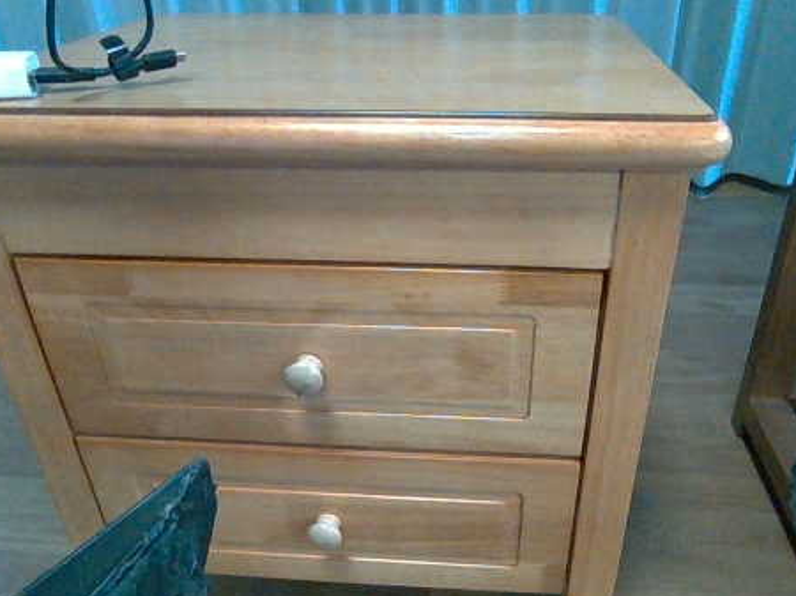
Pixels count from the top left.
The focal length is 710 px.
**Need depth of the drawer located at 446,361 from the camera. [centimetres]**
45.8 cm

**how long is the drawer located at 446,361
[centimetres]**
36.9 cm

